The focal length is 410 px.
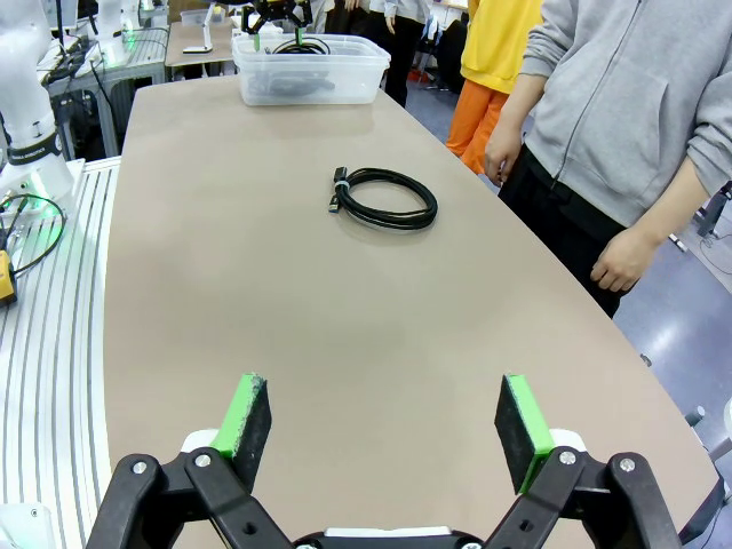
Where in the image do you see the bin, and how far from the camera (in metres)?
(307, 68), 0.740 metres

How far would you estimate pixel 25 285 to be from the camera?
1.829 ft

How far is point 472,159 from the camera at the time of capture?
189.5 centimetres

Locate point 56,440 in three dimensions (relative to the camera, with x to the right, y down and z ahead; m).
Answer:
(-0.404, 0.202, 0.399)

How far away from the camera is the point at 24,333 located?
1.625 ft

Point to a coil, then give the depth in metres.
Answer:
[386,195], 0.609 metres

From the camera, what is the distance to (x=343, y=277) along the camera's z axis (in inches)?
18.75

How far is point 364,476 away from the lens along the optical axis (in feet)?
1.039

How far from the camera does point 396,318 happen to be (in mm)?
443

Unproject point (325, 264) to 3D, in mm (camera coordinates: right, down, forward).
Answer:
(-51, -24, 486)

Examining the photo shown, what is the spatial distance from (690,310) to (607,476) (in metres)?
2.654

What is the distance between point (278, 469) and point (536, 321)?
33.5cm

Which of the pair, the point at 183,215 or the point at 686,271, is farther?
the point at 686,271

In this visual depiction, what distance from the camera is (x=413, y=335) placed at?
429 mm

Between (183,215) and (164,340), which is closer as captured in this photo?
(164,340)

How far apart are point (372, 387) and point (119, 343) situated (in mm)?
259

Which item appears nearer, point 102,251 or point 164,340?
point 164,340

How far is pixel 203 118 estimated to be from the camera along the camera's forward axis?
0.731 metres

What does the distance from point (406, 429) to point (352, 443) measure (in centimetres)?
5.0
